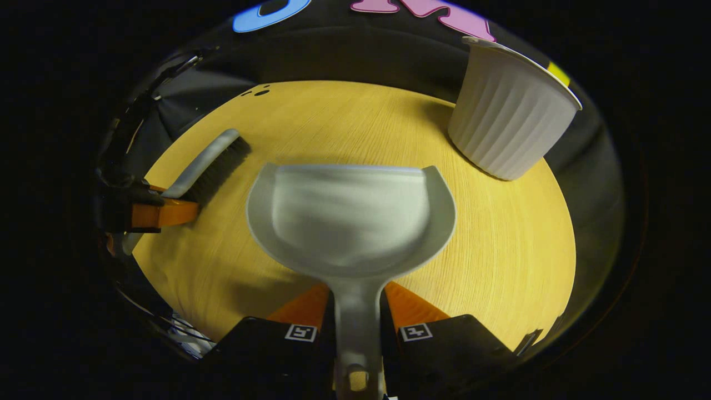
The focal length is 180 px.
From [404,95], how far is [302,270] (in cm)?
55.9

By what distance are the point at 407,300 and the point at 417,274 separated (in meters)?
0.061

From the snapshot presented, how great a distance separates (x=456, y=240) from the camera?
17.6 centimetres

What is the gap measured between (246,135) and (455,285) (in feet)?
1.415

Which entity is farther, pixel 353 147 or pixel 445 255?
pixel 353 147

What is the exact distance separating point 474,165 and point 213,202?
1.383 ft

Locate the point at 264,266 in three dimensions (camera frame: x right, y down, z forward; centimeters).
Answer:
(-9.4, 7.3, 15.4)

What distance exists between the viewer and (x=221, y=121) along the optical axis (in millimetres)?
324

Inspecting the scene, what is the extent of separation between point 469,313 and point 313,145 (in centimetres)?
33.2

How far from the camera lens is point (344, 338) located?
0.248 ft

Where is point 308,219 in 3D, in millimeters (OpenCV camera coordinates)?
(-49, 17, 176)

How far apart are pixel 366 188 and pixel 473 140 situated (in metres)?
0.202

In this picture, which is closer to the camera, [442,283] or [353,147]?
[442,283]

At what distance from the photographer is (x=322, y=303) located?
3.93 inches

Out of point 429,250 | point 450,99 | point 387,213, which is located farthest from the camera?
point 450,99

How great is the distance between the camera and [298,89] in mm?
437

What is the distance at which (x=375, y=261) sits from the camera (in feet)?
0.502

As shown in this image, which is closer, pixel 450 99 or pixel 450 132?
pixel 450 132

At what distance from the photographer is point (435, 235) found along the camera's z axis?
0.154 meters

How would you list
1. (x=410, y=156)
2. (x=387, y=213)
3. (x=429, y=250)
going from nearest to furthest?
(x=429, y=250) < (x=387, y=213) < (x=410, y=156)

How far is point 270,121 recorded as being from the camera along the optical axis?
12.14 inches

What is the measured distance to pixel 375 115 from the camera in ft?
1.068

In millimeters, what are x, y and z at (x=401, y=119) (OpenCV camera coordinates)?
(93, -202, 323)
